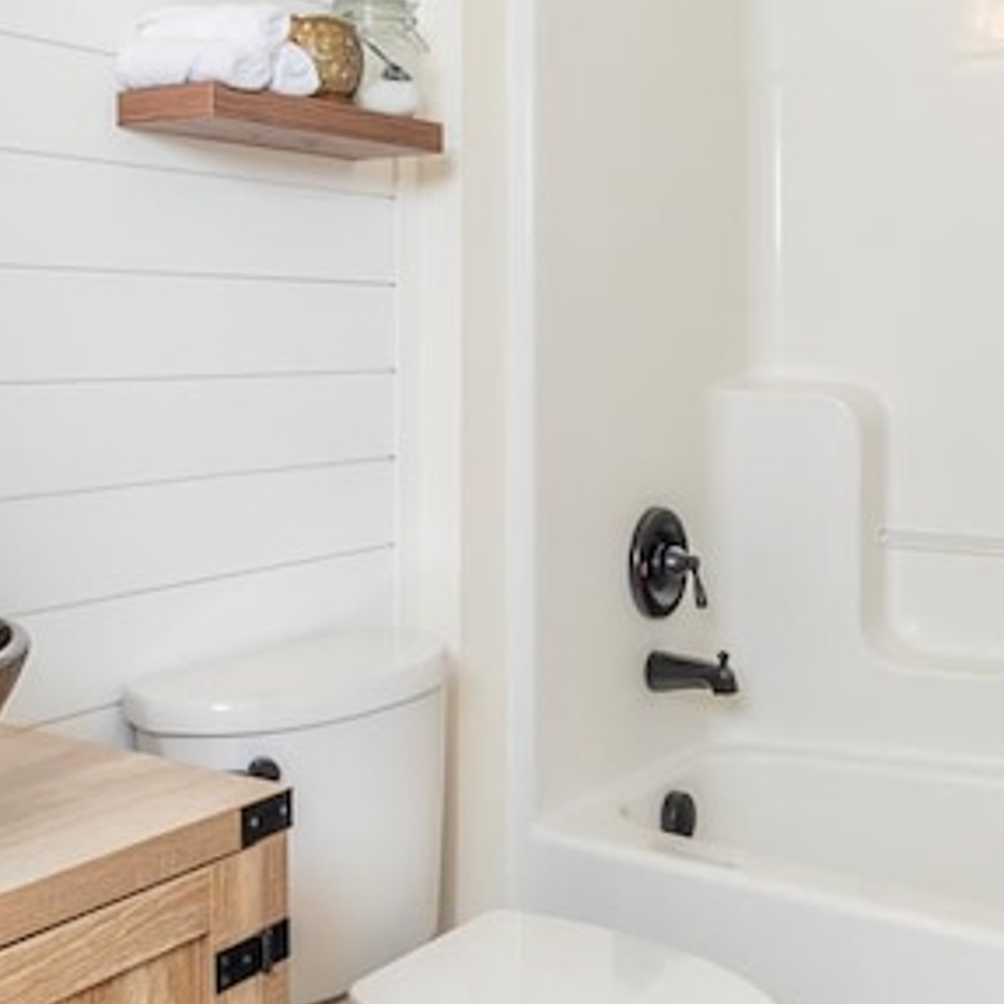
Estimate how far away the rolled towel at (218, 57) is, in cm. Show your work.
Edge pixels: (117, 61), (316, 67)
Actual size ≈ 21.8 cm
Size in the image = √((316 − 117)² + (67 − 61)²) = 199 px
Focal length ≈ 1530 px
Depth = focal length × actual size ÷ size in the image = 1530 × 21.8 ÷ 199 = 167.6 cm
